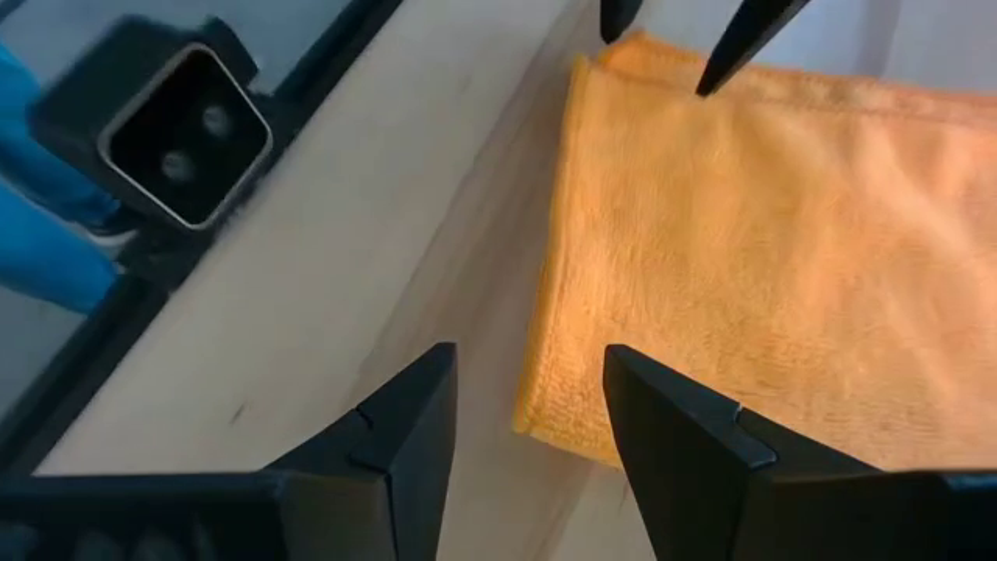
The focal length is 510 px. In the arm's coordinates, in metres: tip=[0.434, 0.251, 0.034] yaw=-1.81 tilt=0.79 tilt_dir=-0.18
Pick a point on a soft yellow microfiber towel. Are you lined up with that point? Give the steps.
Soft yellow microfiber towel: at (773, 246)
Where the gripper would land, going straight down: (541, 389)
Gap right in the picture ≈ 0.077 m
Gap up in the picture ≈ 0.049 m
Picture right, in the arm's axes = (cos(yaw), sin(yaw)) = (cos(-1.81), sin(-1.81)) = (-0.237, -0.972)
Picture up, in the arm's axes = (-sin(yaw), cos(yaw)) = (0.972, -0.237)
Move = gap right × picture right + gap up × picture up = 0.077 × (-0.237, -0.972) + 0.049 × (0.972, -0.237) = (0.029, -0.086) m
Target = tip + move = (0.434, 0.251) + (0.029, -0.086) = (0.463, 0.165) m
Distance to move = √(0.029² + (-0.086)²) = 0.091 m
Lined up (within 0.02 m)? 0.091 ≥ 0.02, so no
